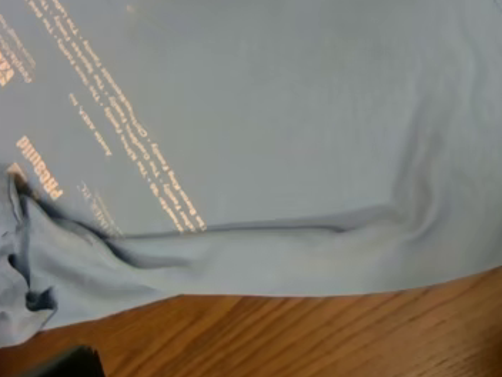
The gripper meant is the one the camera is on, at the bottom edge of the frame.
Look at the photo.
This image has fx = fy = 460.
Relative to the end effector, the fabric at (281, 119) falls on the left.
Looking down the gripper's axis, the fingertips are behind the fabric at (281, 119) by 8.8 inches.
